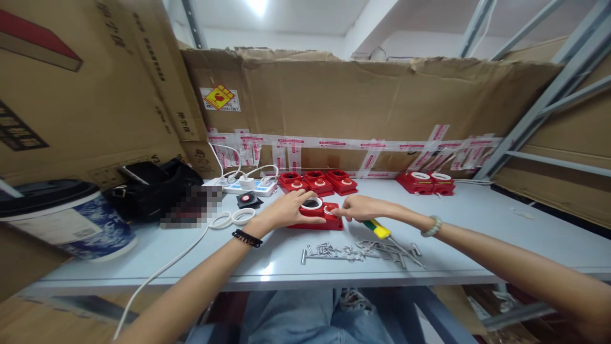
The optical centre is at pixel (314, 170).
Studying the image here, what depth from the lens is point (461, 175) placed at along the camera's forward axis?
62.3 centimetres

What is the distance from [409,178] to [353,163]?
0.202 meters

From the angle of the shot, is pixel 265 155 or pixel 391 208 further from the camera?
pixel 265 155

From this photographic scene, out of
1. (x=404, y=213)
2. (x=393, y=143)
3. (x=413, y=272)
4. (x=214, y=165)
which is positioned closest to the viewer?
(x=404, y=213)

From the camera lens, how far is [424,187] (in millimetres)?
505

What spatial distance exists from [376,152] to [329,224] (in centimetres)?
34.1

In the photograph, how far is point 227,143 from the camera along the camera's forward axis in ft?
1.655

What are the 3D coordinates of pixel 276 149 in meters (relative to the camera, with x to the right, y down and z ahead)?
(-0.126, -0.093, 0.500)

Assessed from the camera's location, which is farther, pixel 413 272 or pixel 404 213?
pixel 413 272

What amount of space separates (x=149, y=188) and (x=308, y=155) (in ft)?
1.342

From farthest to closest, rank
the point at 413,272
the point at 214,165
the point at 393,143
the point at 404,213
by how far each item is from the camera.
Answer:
the point at 214,165 > the point at 393,143 > the point at 413,272 > the point at 404,213

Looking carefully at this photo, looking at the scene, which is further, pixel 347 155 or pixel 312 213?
pixel 347 155

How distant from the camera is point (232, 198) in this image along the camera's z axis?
1.548 feet

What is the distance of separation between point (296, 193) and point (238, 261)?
17.9 centimetres

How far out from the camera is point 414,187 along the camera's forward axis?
1.661 feet

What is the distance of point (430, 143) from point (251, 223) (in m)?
0.597

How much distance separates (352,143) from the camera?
0.482 metres

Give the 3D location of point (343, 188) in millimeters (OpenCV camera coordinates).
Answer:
(90, 71, 470)

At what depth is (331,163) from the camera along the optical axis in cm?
55.4

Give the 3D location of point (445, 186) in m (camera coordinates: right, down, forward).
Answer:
(0.437, 0.070, 0.505)

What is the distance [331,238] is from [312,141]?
0.353m

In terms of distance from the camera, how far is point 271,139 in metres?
0.483

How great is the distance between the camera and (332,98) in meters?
0.405
